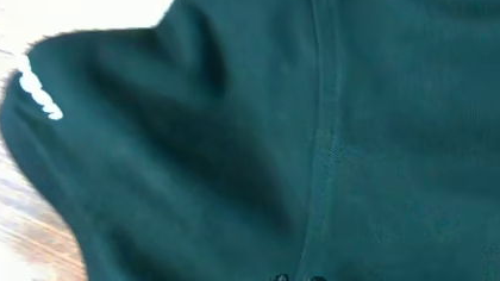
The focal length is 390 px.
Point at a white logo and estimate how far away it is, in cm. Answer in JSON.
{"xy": [30, 82], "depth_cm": 15.2}
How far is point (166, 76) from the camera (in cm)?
15.5
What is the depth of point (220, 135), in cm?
15.8
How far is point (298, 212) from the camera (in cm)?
15.9
